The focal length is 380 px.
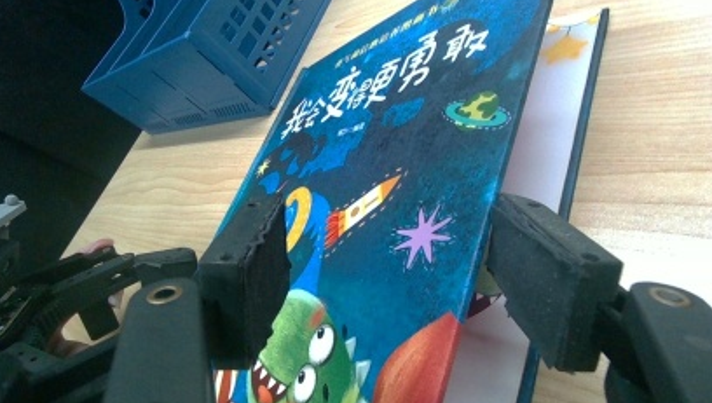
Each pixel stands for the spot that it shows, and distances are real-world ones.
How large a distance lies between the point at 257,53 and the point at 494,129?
261 millimetres

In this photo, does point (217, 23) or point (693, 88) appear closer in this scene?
point (693, 88)

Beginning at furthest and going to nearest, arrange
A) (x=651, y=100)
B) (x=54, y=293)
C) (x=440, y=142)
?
(x=54, y=293) > (x=651, y=100) > (x=440, y=142)

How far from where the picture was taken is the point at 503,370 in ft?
0.42

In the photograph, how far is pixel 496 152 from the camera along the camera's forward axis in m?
0.10

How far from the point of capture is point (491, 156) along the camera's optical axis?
10.0 cm

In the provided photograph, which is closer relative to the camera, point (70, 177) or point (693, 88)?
point (693, 88)

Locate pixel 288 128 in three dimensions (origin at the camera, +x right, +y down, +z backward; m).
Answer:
(-0.047, -0.052, -0.268)

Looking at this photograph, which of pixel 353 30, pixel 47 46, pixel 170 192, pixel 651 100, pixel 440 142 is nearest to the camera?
pixel 440 142

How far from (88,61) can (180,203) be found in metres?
0.98

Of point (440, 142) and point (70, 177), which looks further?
point (70, 177)

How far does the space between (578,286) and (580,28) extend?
0.565 ft

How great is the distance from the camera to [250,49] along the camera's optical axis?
1.010ft

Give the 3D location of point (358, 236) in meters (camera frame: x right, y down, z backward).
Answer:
(0.001, 0.013, -0.140)

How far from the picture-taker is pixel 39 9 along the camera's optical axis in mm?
953

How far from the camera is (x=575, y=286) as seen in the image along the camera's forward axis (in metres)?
0.07

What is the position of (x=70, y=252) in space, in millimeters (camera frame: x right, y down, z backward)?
(-343, 61, -453)

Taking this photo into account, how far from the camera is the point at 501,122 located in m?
0.10

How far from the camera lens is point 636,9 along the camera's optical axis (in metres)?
0.17

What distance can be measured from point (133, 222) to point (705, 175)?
1.409 feet

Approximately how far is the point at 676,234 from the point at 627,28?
0.10m

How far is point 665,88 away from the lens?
150 mm

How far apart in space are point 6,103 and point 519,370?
123.0 cm
